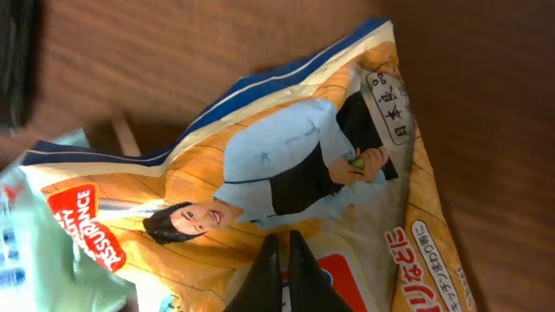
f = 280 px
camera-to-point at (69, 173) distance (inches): 3.3
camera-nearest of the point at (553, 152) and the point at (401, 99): point at (401, 99)
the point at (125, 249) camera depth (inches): 3.2
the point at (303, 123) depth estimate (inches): 3.5
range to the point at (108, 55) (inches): 4.7
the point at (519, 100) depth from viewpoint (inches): 4.4
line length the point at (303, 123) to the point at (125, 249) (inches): 2.6
